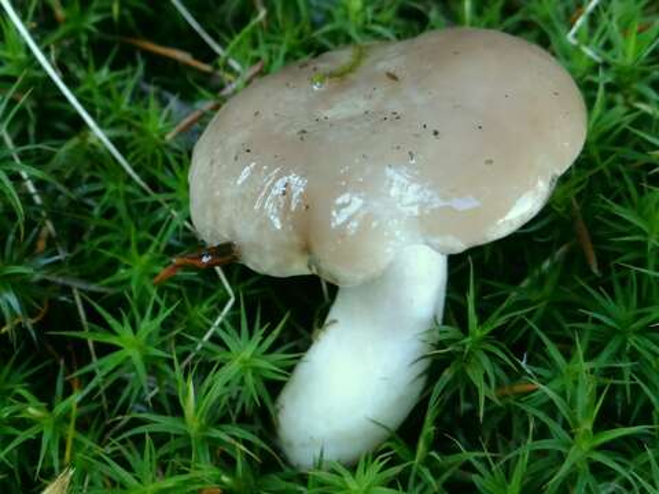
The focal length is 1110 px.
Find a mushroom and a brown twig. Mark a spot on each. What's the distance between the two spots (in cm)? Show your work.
Mushroom: at (379, 202), depth ≈ 17.7 cm
Brown twig: at (201, 260), depth ≈ 19.4 cm
Offset in the image plane ≈ 3.2 cm
Depth offset = 19.4 - 17.7 = 1.7 cm
Straight-line distance = √(offset in the image plane² + depth offset²) = √(3.2² + 1.7²) = 3.6 cm
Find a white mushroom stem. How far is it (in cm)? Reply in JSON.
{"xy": [365, 364], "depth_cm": 20.2}
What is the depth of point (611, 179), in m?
0.216
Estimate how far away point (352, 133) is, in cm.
18.4
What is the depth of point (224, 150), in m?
0.193
